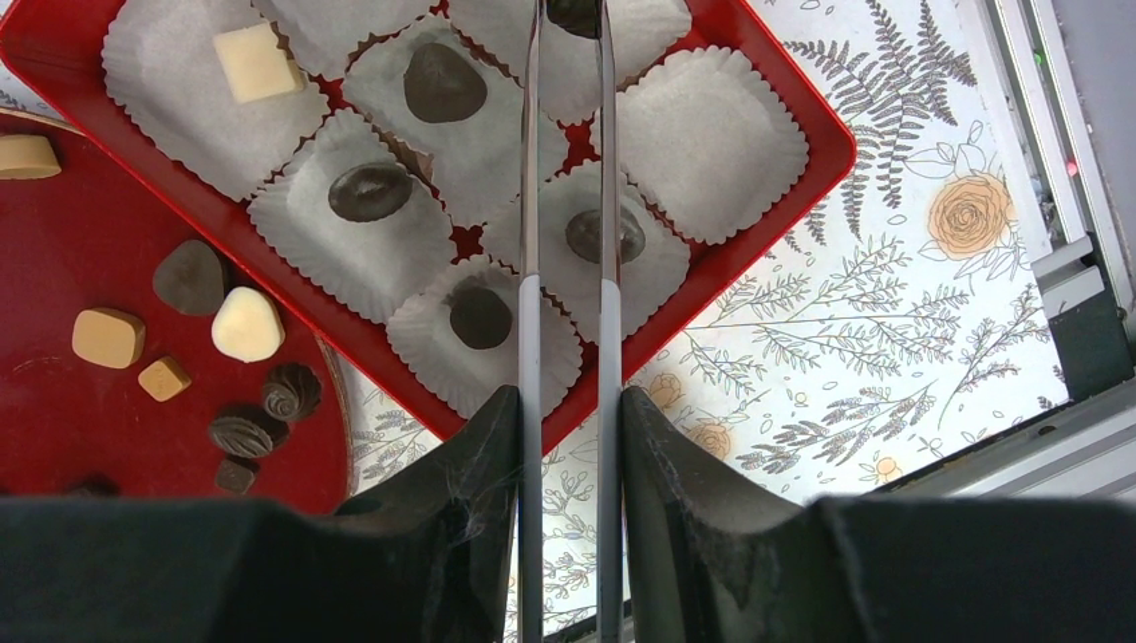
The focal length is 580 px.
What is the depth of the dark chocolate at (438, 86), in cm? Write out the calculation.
True size ≈ 3.3 cm
Opposite edges: (411, 59), (469, 117)
Size in pixels = √((469 − 411)² + (117 − 59)²) = 82 px
Depth = focal length × true size ÷ size in pixels = 580 × 3.3 ÷ 82 = 23.3 cm
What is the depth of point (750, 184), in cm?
27.0
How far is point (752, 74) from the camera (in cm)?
24.7
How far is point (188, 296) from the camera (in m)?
0.262
